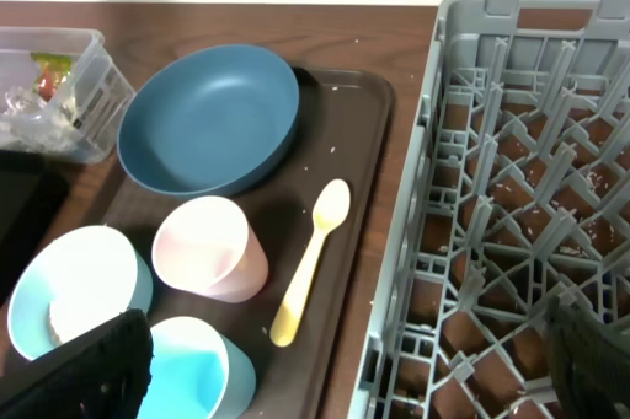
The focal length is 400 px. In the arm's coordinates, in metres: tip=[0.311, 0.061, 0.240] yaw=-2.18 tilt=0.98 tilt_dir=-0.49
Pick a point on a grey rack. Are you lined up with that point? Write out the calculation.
Grey rack: at (569, 189)
Spot straight below the gripper: (396, 404)
Gap right in the image ≈ 0.166 m
Gap up in the image ≈ 0.172 m
Image right, in the arm's axes = (cos(yaw), sin(yaw)) = (cos(-2.18), sin(-2.18)) = (-0.572, -0.820)
Image up, in the arm's axes = (-sin(yaw), cos(yaw)) = (0.820, -0.572)
Move = gap right * image right + gap up * image up = 0.166 * (-0.572, -0.820) + 0.172 * (0.820, -0.572) = (0.046, -0.235) m
New position = tip + move = (0.311, 0.061) + (0.046, -0.235) = (0.357, -0.174) m
Distance to move = sqrt(0.046^2 + (-0.235)^2) = 0.239 m
Lined up (within 0.02 m)? 0.239 >= 0.02, so no
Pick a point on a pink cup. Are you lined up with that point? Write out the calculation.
Pink cup: at (208, 253)
Spot straight below the gripper: (396, 404)
Gap right in the image ≈ -0.151 m
Gap up in the image ≈ 0.113 m
Image right, in the arm's axes = (cos(yaw), sin(yaw)) = (cos(-2.18), sin(-2.18)) = (-0.572, -0.820)
Image up, in the arm's axes = (-sin(yaw), cos(yaw)) = (0.820, -0.572)
Move = gap right * image right + gap up * image up = -0.151 * (-0.572, -0.820) + 0.113 * (0.820, -0.572) = (0.179, 0.059) m
New position = tip + move = (0.311, 0.061) + (0.179, 0.059) = (0.490, 0.120) m
Distance to move = sqrt(0.179^2 + 0.059^2) = 0.188 m
Lined up (within 0.02 m)? 0.188 >= 0.02, so no
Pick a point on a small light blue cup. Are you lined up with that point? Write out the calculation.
Small light blue cup: at (202, 386)
Spot straight below the gripper: (396, 404)
Gap right in the image ≈ -0.158 m
Gap up in the image ≈ 0.014 m
Image right, in the arm's axes = (cos(yaw), sin(yaw)) = (cos(-2.18), sin(-2.18)) = (-0.572, -0.820)
Image up, in the arm's axes = (-sin(yaw), cos(yaw)) = (0.820, -0.572)
Move = gap right * image right + gap up * image up = -0.158 * (-0.572, -0.820) + 0.014 * (0.820, -0.572) = (0.102, 0.122) m
New position = tip + move = (0.311, 0.061) + (0.102, 0.122) = (0.413, 0.183) m
Distance to move = sqrt(0.102^2 + 0.122^2) = 0.159 m
Lined up (within 0.02 m)? 0.159 >= 0.02, so no
